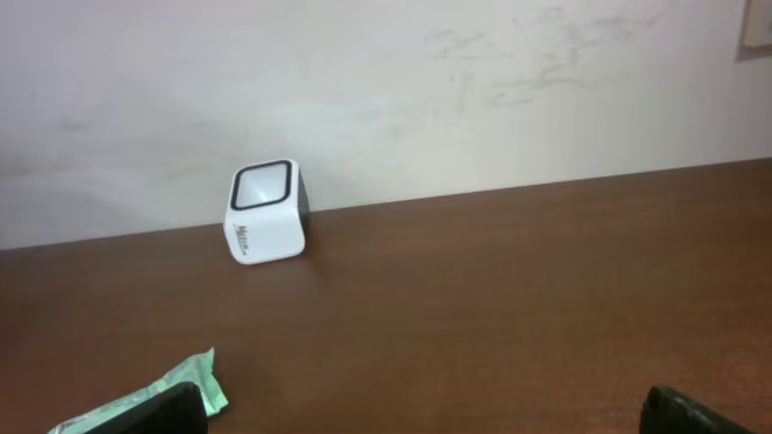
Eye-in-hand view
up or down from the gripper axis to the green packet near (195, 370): Down.
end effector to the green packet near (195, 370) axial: 20 cm.
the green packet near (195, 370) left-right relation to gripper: Left.
